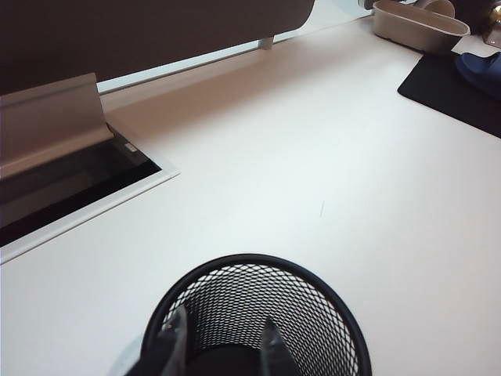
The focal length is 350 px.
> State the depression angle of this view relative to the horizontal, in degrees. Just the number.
43
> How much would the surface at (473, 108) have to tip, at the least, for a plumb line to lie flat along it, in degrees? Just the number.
89
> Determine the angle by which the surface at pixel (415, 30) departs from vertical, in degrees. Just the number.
18
